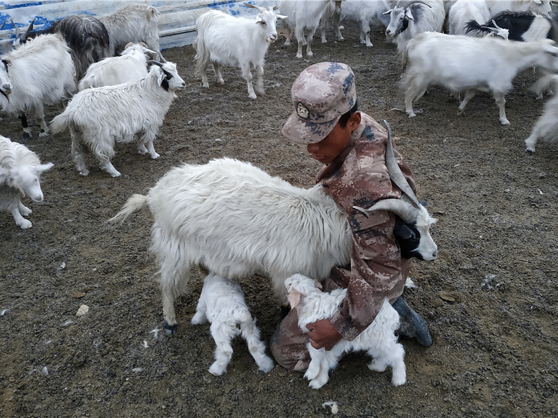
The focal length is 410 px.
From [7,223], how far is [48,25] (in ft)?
19.4

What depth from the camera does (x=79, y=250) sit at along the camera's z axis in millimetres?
4309

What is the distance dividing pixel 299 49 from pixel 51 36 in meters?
4.85

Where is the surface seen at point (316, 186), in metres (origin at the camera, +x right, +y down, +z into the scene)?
(0.26, -0.15, 2.81)

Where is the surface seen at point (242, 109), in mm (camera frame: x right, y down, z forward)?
(-610, -1687, 7114)

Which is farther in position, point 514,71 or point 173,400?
point 514,71

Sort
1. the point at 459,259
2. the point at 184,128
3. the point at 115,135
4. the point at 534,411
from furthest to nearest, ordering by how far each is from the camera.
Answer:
the point at 184,128
the point at 115,135
the point at 459,259
the point at 534,411

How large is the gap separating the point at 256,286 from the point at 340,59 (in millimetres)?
7025

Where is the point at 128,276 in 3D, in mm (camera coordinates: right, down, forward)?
(-1353, 616, 3869)

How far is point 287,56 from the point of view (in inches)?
379

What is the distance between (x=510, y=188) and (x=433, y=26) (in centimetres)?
529

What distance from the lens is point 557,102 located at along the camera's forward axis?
196 inches

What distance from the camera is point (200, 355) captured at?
10.1 ft

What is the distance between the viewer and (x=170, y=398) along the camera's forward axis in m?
2.82

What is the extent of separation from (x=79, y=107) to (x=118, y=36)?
4331 mm

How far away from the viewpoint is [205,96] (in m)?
7.73

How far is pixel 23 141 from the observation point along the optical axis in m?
6.59

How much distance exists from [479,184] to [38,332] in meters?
4.69

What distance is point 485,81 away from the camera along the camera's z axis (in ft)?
19.6

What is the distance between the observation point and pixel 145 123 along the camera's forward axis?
562 cm

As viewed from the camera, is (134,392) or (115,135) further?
(115,135)

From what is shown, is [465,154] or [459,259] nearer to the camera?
[459,259]

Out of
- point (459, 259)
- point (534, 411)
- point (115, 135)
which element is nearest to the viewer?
point (534, 411)
